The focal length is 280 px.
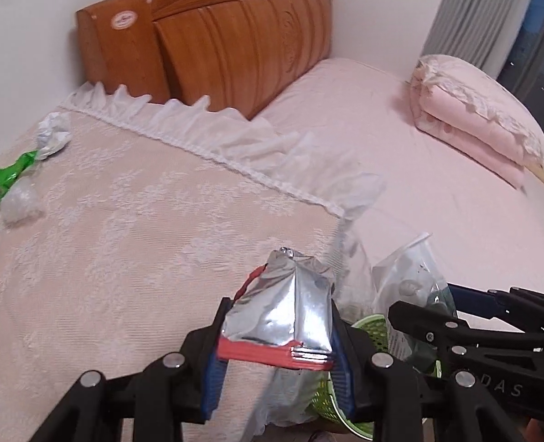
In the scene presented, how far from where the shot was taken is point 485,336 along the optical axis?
3.72 inches

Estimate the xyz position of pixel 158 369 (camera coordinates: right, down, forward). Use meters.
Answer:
(-0.033, 0.042, 0.068)

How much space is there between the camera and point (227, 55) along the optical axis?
2.148 ft

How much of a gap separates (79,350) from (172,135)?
29.0 centimetres

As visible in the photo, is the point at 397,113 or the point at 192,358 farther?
the point at 397,113

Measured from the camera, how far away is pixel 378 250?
0.665m

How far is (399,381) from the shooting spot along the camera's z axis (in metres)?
0.062

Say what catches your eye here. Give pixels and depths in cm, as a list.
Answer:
- foil bag (282, 310): 9.9 cm
- cloth (122, 241): 25.5 cm

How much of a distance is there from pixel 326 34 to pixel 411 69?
1.972ft

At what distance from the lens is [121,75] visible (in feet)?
1.435

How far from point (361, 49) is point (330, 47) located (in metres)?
0.193

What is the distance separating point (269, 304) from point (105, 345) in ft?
0.602

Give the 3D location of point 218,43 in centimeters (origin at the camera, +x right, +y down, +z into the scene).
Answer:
(-13.8, -46.2, 61.5)

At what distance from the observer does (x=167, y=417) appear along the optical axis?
5.1cm

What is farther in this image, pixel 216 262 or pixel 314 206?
pixel 314 206

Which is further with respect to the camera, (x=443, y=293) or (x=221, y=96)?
(x=221, y=96)

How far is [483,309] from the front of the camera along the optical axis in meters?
0.148

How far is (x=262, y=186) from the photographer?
12.32 inches
